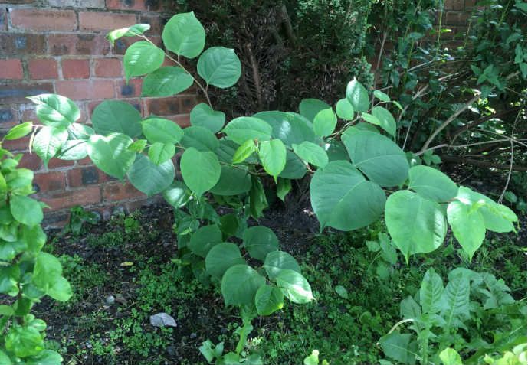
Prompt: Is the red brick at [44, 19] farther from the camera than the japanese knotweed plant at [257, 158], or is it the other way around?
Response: the red brick

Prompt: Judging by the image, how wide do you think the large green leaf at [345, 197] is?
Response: 0.14 m

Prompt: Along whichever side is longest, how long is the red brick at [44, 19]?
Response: 0.22 m

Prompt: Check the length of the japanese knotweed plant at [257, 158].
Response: 1.10 m

